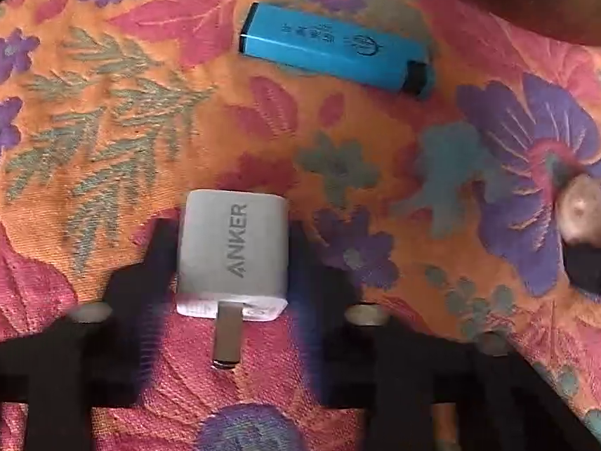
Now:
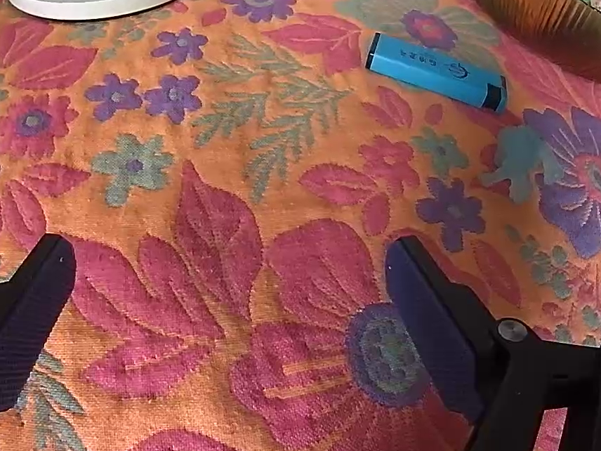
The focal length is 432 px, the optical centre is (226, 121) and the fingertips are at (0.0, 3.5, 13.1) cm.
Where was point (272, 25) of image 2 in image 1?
[121, 8]
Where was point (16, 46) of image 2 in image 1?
out of view
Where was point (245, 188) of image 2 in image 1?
[64, 256]
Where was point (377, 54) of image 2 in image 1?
[251, 35]
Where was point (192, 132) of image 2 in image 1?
[4, 181]
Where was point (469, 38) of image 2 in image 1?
out of view
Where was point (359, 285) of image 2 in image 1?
[209, 383]
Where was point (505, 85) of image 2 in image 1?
[432, 57]
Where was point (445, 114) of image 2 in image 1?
[347, 108]
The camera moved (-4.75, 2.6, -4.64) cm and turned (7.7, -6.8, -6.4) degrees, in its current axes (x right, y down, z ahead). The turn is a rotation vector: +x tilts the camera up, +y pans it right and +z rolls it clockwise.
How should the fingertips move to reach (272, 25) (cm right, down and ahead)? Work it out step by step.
In image 1: (121, 8)
Lens distortion: small
Corrected for the turn = (121, 8) rotated by (-7.7, 6.8, 6.4) degrees = (185, 62)
Parallax in x = 185 − 272 = -87 px
Pixels from centre = 185 − 226 = -41 px
Depth = (focal length × move right − pixels from centre × move ahead) ÷ parallax = (432 × (-4.75) − (-41) × (-4.64)) ÷ (-87) = (-2052 − 190.24) ÷ (-87) = -2242.24 ÷ (-87) = 25.8 cm
Right of the camera = (x − centre x) × depth ÷ focal length = (272 − 226) × 25.8 ÷ 432 = 2.7 cm
Down from the camera = (y − centre y) × depth ÷ focal length = (25 − 121) × 25.8 ÷ 432 = -5.7 cm
From the fingertips = (right, down, depth) − fingertips = (2.7, -5.7, 25.8) − (0.0, 3.5, 13.1) = (2.7, -9.2, 12.7) cm
Between the fingers? no
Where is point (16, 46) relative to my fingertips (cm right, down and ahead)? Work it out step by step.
In image 1: out of view, so can't triangulate
Estimated depth ≈ 22.8 cm
Right of the camera ≈ -12.2 cm
Down from the camera ≈ -4.4 cm
From the fingertips = (right, down, depth) − fingertips = (-12.2, -4.4, 22.8) − (0.0, 3.5, 13.1) = (-12.2, -7.9, 9.7) cm
Between the fingers? no
